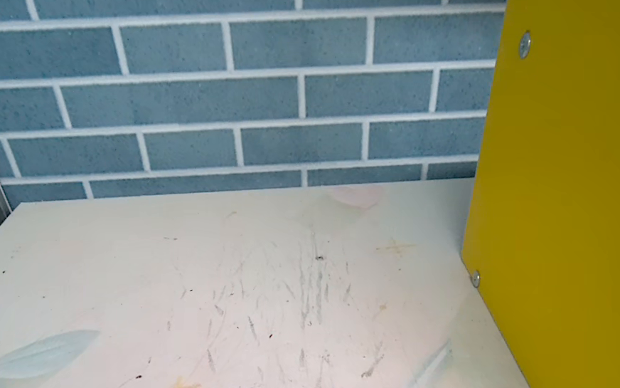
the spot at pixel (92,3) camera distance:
44 centimeters.
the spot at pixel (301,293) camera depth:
33 centimeters.
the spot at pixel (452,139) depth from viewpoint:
50 centimeters.
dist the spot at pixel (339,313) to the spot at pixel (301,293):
3 centimeters.
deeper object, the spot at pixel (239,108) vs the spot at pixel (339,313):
The spot at pixel (239,108).
